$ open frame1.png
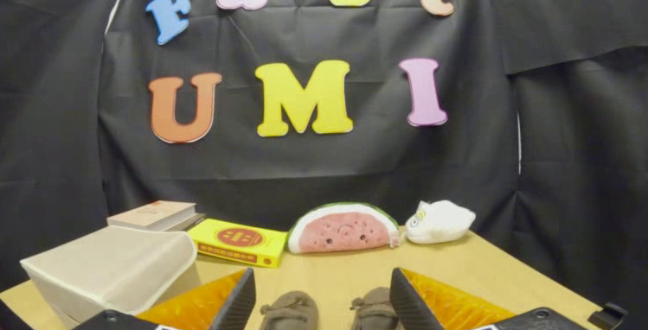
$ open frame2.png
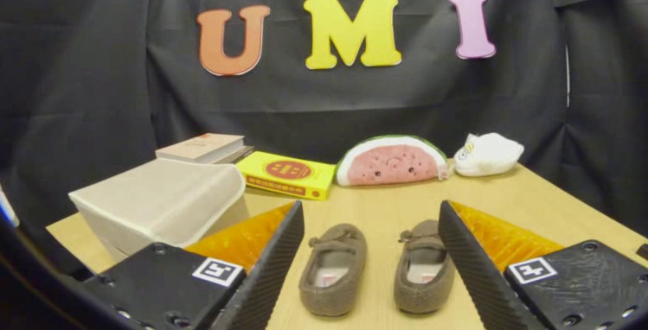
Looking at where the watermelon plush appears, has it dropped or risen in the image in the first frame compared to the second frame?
Dropped.
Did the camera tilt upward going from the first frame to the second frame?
No.
